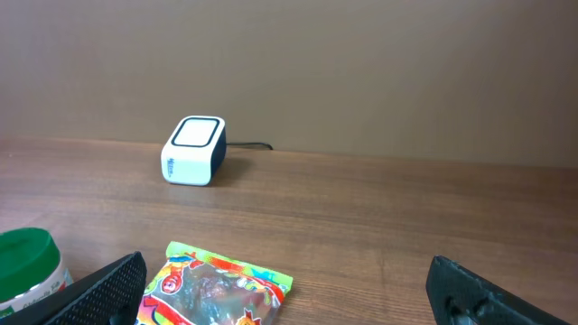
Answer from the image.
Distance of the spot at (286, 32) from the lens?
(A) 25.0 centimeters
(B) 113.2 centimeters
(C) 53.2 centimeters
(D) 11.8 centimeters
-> (C)
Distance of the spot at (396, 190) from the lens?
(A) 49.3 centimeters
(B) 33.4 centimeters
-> (A)
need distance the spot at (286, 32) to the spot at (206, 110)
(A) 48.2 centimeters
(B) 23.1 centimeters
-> (B)
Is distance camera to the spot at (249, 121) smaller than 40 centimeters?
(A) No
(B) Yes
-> (A)
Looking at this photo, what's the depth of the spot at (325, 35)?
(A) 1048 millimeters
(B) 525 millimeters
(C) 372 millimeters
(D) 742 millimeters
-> (B)
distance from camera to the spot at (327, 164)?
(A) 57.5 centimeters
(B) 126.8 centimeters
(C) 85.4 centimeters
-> (A)
